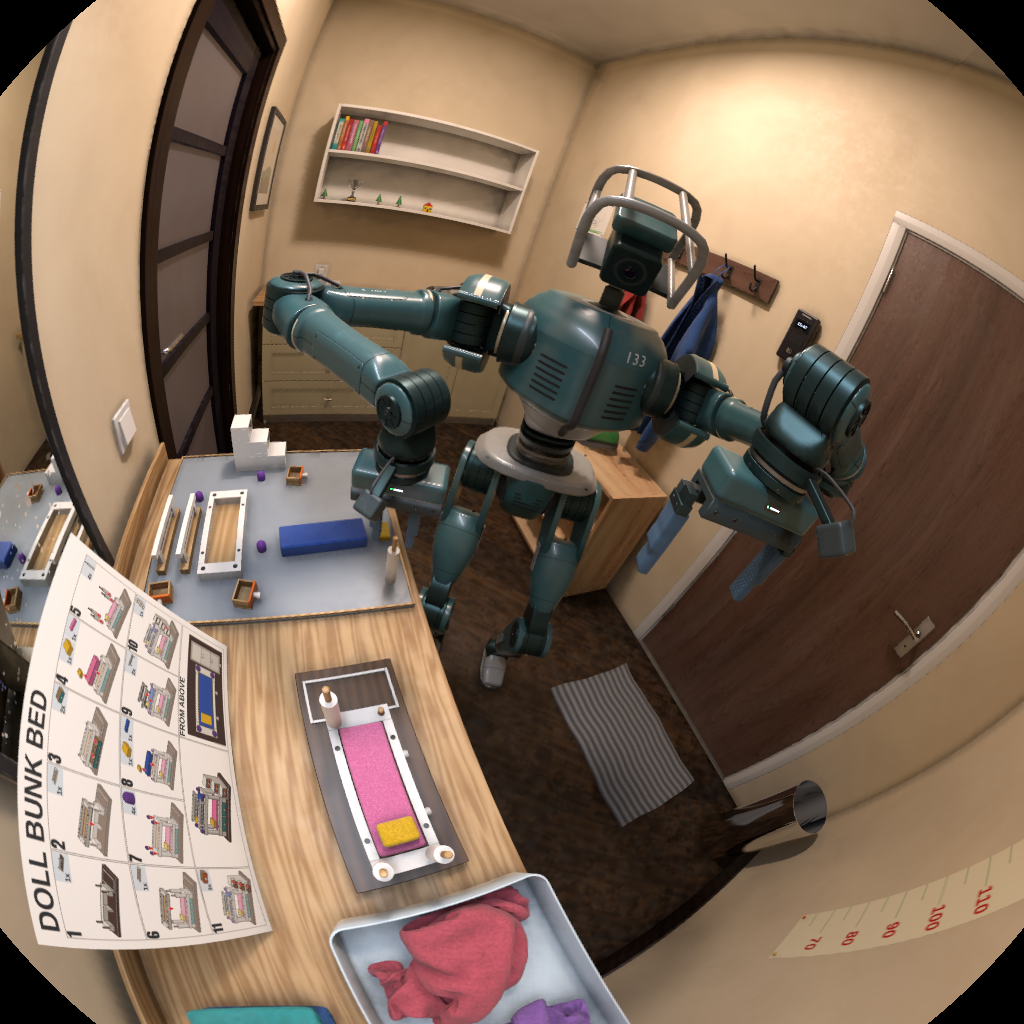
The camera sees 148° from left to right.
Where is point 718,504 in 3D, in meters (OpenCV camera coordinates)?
(0.160, -0.006, 0.280)

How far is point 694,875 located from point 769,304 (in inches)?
82.43

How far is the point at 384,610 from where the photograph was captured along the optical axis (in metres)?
0.634

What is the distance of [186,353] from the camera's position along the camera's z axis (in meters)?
0.967

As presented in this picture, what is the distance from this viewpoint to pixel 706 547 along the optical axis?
1.420 m

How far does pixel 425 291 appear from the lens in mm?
569

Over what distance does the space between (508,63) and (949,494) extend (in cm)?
305.6

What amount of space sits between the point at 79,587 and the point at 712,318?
174.9cm

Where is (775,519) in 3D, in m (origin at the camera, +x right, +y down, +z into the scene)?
(0.218, 0.006, 0.280)

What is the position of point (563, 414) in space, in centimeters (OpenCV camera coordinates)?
(8.5, -16.1, 64.0)

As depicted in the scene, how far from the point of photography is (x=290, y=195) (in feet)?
5.044

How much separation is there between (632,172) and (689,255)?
0.170 meters

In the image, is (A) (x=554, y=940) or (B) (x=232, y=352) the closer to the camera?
(A) (x=554, y=940)

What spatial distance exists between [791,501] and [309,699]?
604 millimetres

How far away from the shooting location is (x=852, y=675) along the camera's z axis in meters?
0.869

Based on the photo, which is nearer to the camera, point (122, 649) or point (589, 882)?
point (122, 649)

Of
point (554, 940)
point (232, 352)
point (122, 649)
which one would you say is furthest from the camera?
point (232, 352)

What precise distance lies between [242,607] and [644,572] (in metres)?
0.596

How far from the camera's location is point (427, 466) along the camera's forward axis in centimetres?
41.9

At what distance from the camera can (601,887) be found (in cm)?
87.2

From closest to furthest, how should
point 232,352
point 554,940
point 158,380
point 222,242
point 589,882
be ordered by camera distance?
1. point 554,940
2. point 158,380
3. point 589,882
4. point 222,242
5. point 232,352

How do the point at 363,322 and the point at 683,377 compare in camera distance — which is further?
the point at 683,377

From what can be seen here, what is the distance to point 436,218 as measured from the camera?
2010mm
